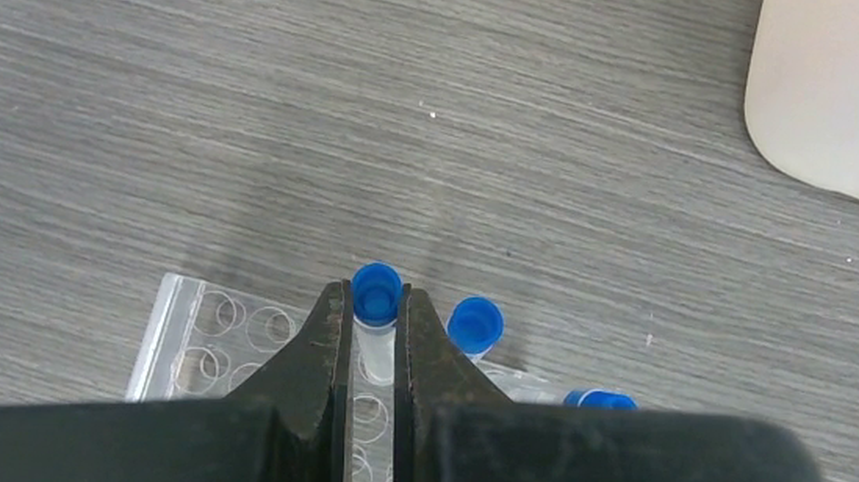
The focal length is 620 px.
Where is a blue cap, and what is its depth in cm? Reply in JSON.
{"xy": [376, 287], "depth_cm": 13.8}
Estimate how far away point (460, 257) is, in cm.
23.6
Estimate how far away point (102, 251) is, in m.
0.233
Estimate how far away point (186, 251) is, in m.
0.234
